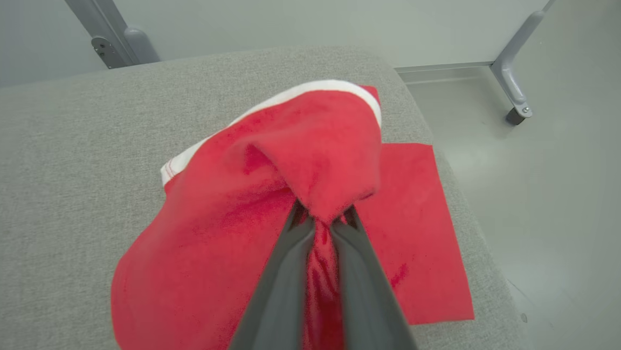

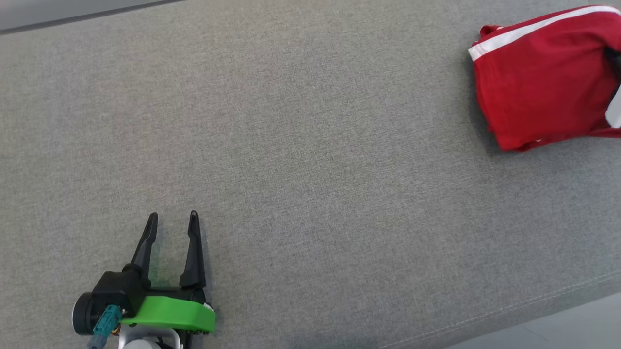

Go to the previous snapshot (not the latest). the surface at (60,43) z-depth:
0.50 metres
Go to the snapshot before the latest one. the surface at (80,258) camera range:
0.20 metres
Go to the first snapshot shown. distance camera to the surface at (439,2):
0.60 metres
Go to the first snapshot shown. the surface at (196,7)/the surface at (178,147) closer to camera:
the surface at (178,147)
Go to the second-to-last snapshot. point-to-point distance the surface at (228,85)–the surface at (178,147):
0.09 metres
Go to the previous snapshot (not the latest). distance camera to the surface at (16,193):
0.22 metres
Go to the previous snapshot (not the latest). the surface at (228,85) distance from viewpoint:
0.29 metres
